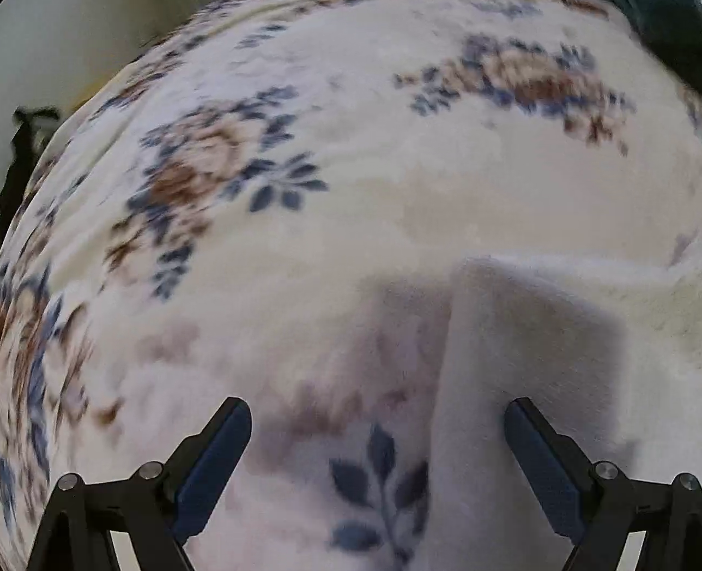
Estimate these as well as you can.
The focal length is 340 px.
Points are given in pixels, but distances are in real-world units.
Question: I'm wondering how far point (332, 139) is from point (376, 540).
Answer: That's roughly 25.3cm.

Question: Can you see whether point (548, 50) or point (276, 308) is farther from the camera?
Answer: Point (548, 50), I'd say.

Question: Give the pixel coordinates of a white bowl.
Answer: This photo doesn't show any white bowl.

